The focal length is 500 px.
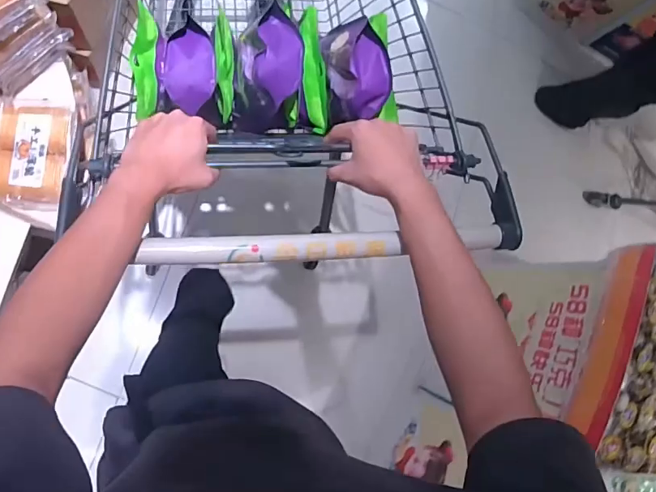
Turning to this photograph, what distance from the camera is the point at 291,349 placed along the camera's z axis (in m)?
1.42

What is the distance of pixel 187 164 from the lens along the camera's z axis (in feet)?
1.58

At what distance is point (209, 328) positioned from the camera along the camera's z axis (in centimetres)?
103.4

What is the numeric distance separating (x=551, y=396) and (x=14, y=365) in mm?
994

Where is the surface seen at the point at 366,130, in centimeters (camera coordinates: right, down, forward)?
(4.5, -12.4, 53.6)

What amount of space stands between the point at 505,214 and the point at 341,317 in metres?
0.94

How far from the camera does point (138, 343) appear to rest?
49.39 inches

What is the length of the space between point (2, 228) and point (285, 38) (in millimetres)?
482

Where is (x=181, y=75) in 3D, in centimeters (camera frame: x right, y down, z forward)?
(-20.9, -24.9, 67.4)

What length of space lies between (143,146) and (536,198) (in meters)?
1.61

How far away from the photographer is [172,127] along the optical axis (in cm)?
48.4

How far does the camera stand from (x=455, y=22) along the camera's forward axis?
1648mm

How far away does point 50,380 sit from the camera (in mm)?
315

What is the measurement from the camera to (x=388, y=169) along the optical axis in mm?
516

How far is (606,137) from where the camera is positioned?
1.64 m

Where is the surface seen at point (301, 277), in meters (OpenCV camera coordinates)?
(-0.074, 0.092, 1.448)
